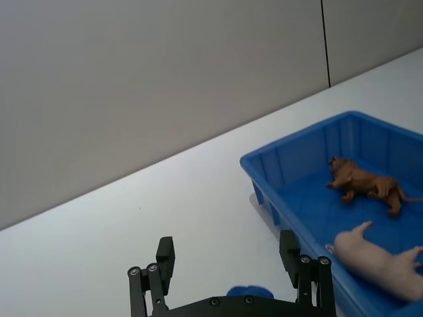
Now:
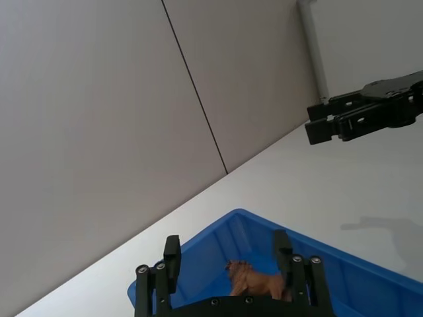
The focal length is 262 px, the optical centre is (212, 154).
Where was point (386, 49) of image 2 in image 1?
out of view
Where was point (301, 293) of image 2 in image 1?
on the gripper
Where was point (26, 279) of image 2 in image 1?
[145, 146]
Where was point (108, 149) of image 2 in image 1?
[220, 41]
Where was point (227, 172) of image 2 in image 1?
[330, 85]
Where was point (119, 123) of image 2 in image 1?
[234, 15]
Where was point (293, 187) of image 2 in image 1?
[412, 107]
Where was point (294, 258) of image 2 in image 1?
on the gripper
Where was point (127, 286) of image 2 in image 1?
[226, 166]
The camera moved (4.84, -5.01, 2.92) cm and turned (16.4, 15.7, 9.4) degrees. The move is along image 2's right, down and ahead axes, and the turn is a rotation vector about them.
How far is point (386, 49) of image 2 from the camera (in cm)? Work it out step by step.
In image 1: out of view, so can't triangulate
Estimated depth: about 64.8 cm
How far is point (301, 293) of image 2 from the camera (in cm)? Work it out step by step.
In image 1: it moves with the camera, so can't triangulate
Estimated depth: about 13.9 cm
